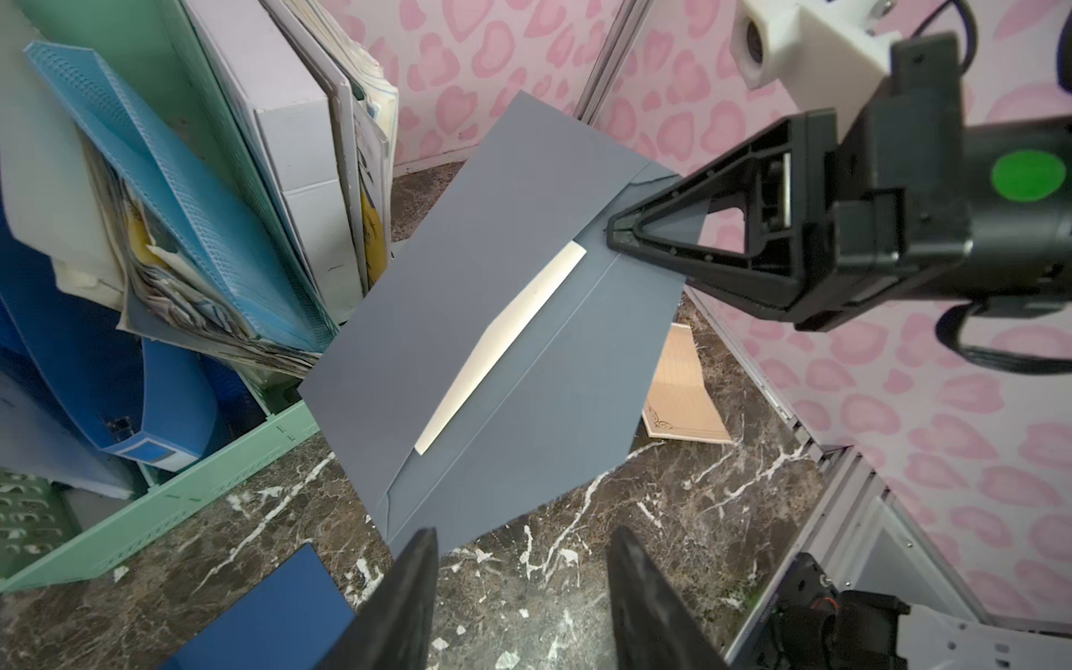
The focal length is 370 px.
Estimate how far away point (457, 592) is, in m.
0.372
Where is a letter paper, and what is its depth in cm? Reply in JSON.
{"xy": [505, 342], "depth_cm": 18.3}
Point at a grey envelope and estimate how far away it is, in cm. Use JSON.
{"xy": [434, 278], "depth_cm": 20.5}
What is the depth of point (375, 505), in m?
0.184
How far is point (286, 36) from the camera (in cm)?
23.9
